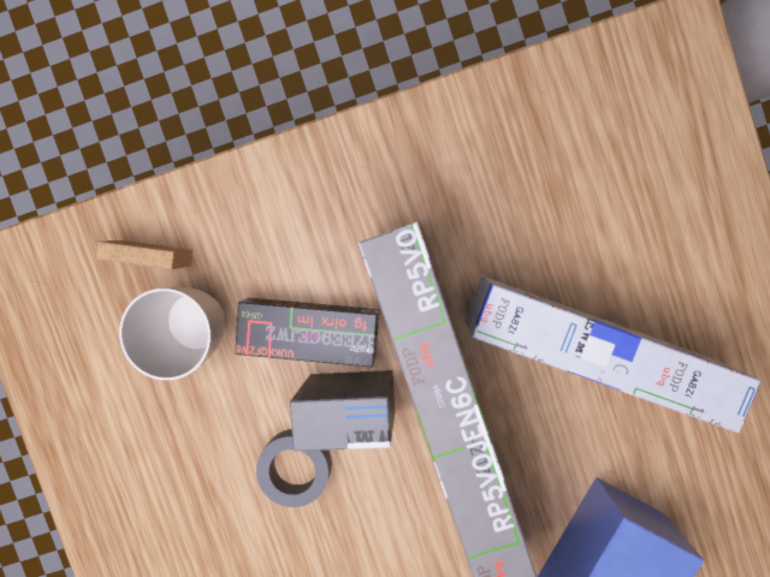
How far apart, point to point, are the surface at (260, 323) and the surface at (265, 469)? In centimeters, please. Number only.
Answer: 10.2
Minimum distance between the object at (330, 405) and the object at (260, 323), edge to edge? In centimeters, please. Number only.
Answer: 0.8
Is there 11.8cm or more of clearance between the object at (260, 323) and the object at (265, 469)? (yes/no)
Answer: no
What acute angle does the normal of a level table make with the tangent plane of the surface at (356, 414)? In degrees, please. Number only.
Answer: 90
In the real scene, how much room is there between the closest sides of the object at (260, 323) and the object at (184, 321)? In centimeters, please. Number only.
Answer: 0.8
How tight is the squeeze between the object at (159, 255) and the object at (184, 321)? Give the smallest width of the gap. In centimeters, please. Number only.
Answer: 1.1
